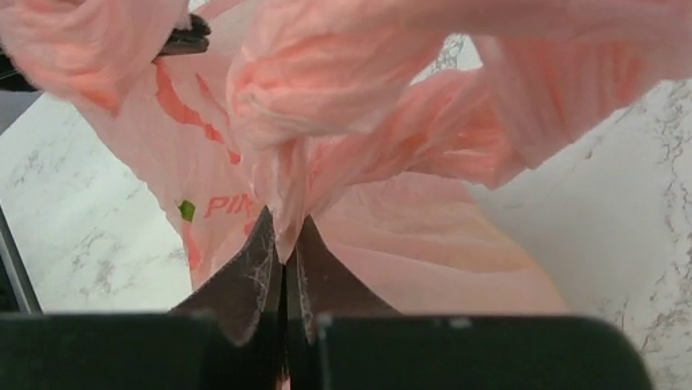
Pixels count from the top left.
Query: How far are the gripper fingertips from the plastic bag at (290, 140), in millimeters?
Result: 42 millimeters
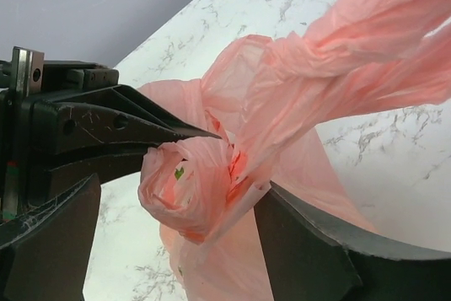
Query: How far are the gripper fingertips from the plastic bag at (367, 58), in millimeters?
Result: 94 millimeters
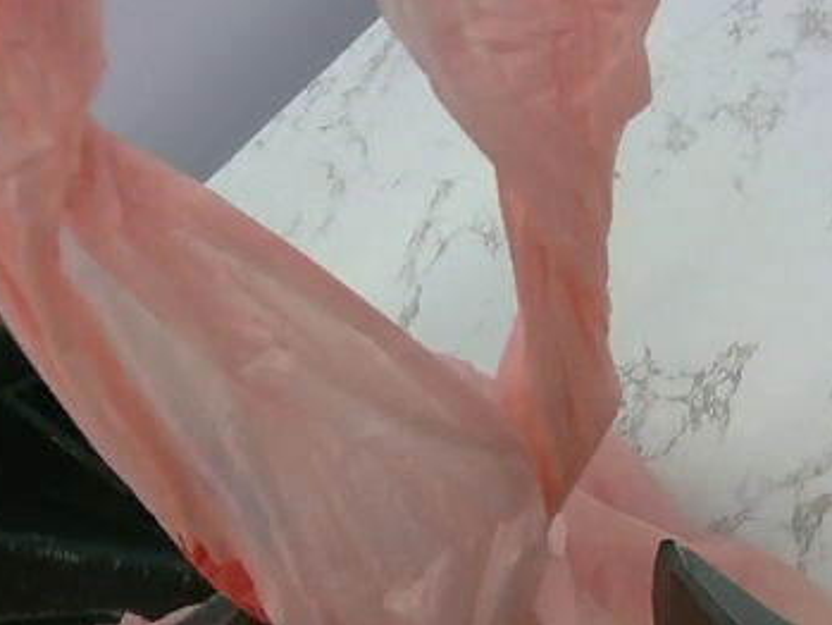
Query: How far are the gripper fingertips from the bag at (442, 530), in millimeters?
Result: 31 millimeters
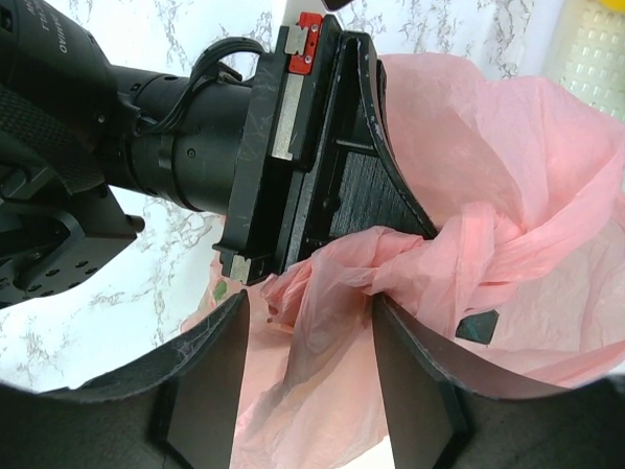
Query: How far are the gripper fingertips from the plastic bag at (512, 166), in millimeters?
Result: 84 millimeters
